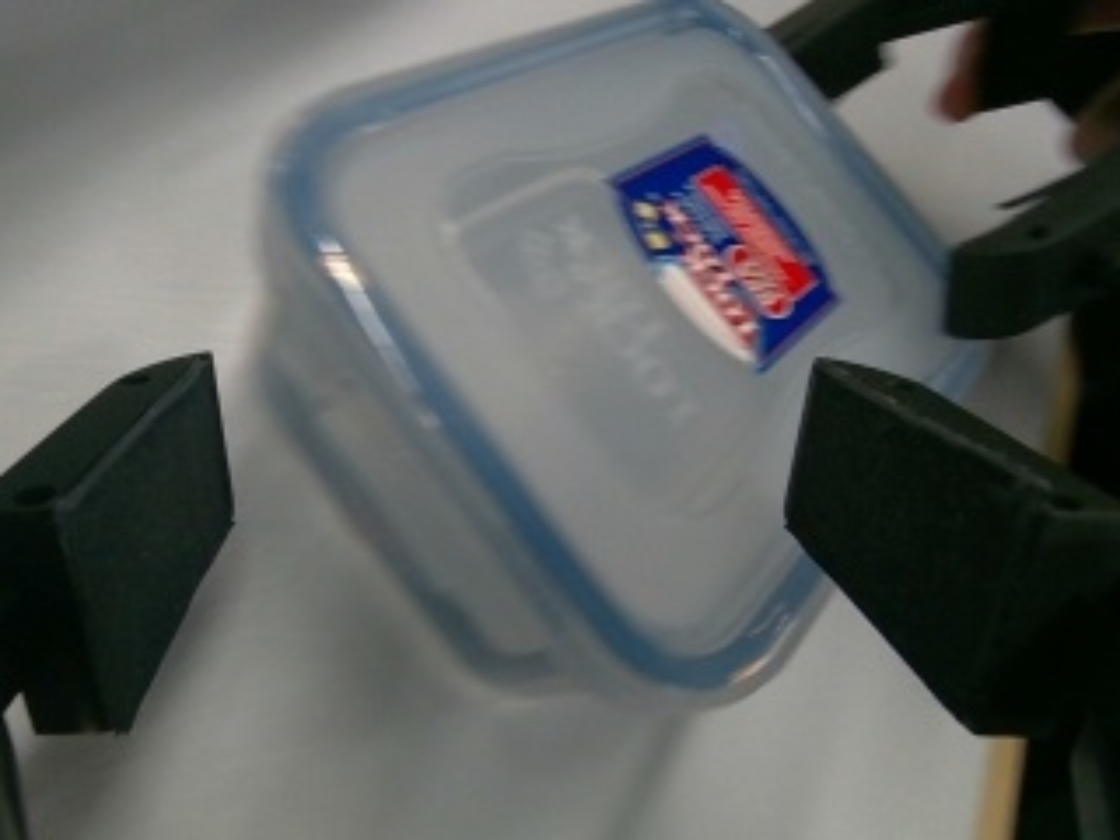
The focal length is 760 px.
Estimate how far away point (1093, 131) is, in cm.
17.7
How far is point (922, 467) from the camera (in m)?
0.07
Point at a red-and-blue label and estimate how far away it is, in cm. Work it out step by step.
Position in the image: (722, 243)
Opposite edges: (649, 163), (797, 335)
Apparent span = sqrt((797 - 649)^2 + (335 - 163)^2) = 227 px
Physical span ≈ 3.5 cm
Distance = focal length * physical span / apparent span = 760 * 3.5 / 227 = 11.7 cm
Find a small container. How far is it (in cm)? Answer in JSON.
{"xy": [589, 222], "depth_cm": 10.7}
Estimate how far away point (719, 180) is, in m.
0.12
